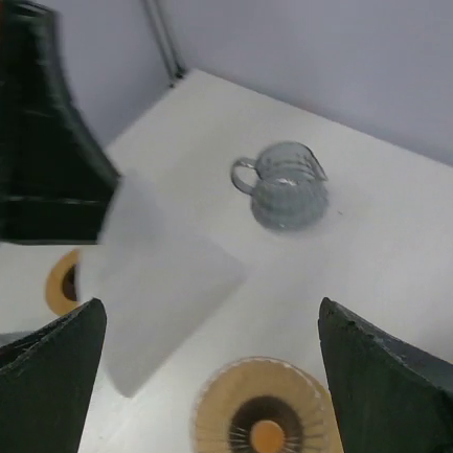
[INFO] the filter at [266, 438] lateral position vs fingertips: 39 millimeters right
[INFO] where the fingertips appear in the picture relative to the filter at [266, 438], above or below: above
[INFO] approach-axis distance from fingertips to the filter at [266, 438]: 17 millimeters
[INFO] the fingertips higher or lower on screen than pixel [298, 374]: higher
